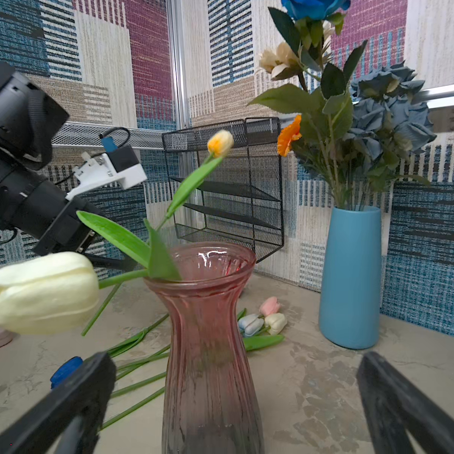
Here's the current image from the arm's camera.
**Question:** How far are the gripper fingertips from the pink vase near x=211, y=353, in inches? Tell me briefly.
**Answer:** Something like 4.8 inches.

